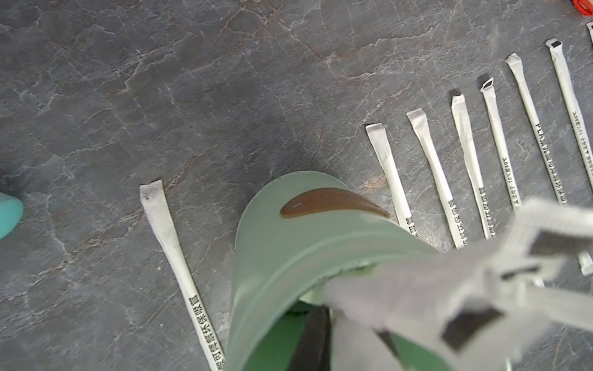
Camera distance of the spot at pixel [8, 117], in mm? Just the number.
219
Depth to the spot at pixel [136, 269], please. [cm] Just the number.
24.8
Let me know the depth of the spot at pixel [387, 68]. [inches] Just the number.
9.7
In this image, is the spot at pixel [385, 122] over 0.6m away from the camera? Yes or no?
no
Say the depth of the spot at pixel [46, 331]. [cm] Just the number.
24.7
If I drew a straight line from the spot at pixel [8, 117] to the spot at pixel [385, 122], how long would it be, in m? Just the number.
0.255
